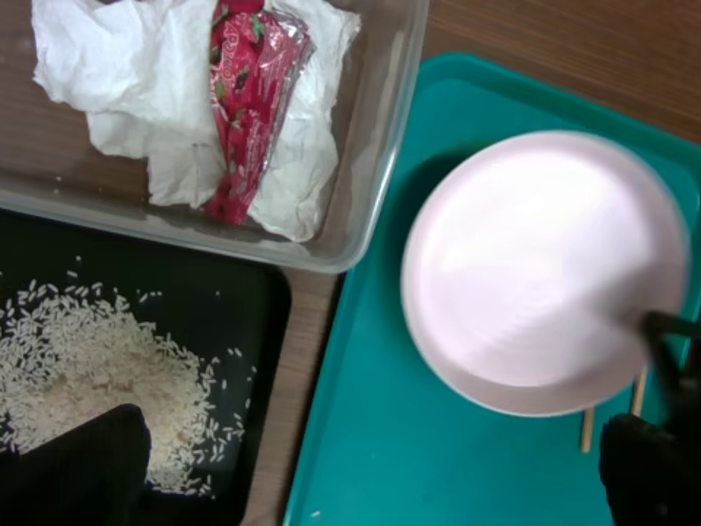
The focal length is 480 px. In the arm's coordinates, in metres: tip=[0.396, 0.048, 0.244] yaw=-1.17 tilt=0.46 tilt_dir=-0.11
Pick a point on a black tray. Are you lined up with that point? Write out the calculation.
Black tray: pixel (29, 247)
Spot straight below the gripper: (291, 292)
Error right in the picture ≈ -0.162 m
Error up in the picture ≈ 0.031 m
Picture right, in the arm's axes = (cos(yaw), sin(yaw)) = (cos(-1.17), sin(-1.17)) = (0.390, -0.921)
Picture up, in the arm's axes = (-sin(yaw), cos(yaw)) = (0.921, 0.390)
Move = error right × picture right + error up × picture up = -0.162 × (0.390, -0.921) + 0.031 × (0.921, 0.390) = (-0.035, 0.161) m
New position = tip + move = (0.396, 0.048) + (-0.035, 0.161) = (0.361, 0.209) m
Length of the move = √((-0.035)² + 0.161²) = 0.165 m
Lined up (within 0.02 m)? 0.165 ≥ 0.02, so no
